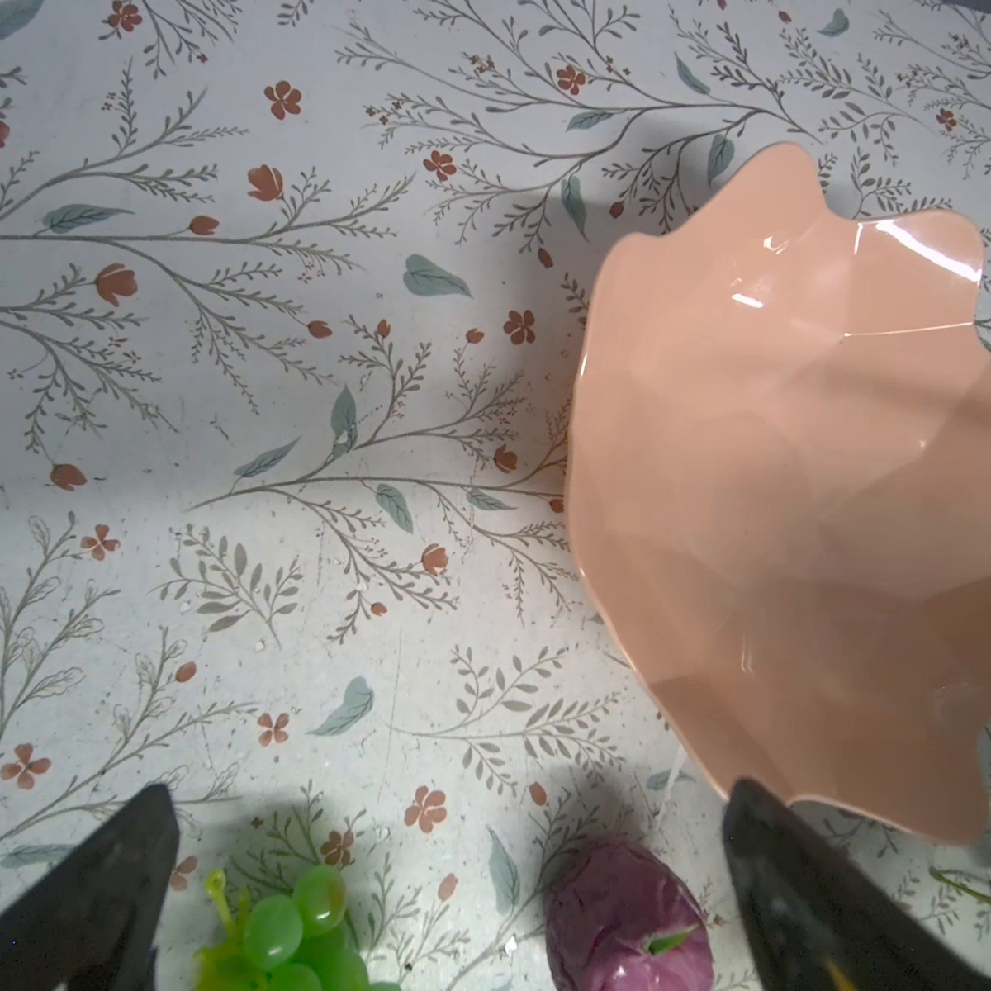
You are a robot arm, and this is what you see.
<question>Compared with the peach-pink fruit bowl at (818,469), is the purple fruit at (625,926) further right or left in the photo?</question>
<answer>left</answer>
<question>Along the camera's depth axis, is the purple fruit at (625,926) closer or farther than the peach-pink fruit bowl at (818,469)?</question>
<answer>closer</answer>
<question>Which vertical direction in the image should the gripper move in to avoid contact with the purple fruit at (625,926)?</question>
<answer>up</answer>
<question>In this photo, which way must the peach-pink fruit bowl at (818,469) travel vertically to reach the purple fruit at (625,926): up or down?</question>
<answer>down</answer>
